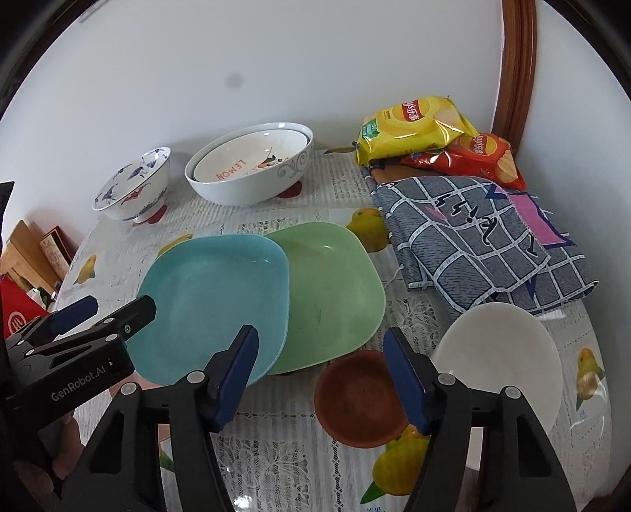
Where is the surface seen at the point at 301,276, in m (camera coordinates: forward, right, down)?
(0.246, -0.020, 0.008)

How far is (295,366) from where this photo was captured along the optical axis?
0.171 m

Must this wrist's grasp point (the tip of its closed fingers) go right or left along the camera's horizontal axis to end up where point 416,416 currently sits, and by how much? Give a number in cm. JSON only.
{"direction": "right", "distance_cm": 3.2}

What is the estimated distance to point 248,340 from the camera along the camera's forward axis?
0.100 meters

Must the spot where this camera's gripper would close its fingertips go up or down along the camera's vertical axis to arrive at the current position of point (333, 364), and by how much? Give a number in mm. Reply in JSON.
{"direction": "down", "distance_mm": 31}

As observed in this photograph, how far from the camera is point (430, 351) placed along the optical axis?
0.621 ft

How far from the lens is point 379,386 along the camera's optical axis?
0.543ft

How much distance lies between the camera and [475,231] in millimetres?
225

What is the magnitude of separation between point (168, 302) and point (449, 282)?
0.244 metres

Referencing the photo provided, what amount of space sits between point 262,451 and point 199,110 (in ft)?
1.679

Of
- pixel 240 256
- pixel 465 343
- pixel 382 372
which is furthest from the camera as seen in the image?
pixel 240 256

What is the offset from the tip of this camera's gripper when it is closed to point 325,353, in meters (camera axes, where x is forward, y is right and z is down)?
(0.067, 0.003, 0.035)

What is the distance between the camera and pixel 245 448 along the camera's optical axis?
5.94 inches

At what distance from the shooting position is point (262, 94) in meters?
0.340

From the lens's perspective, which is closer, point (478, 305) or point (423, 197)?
point (478, 305)

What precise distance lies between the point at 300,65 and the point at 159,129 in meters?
0.297

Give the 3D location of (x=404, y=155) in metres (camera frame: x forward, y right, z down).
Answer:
(0.333, 0.131, -0.176)

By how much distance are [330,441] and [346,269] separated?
0.522 feet

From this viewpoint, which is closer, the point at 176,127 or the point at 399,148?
the point at 399,148

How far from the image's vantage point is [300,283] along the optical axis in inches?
9.50

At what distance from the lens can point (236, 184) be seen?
26.0 centimetres

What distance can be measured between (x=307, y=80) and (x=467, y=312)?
0.422 meters

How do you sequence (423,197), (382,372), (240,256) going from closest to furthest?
(382,372) < (240,256) < (423,197)

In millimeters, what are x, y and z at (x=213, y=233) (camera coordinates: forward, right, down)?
(290, -139, -45)

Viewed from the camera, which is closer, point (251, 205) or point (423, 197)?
point (423, 197)

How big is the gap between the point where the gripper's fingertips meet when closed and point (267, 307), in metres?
0.070

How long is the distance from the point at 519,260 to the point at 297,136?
13.87 inches
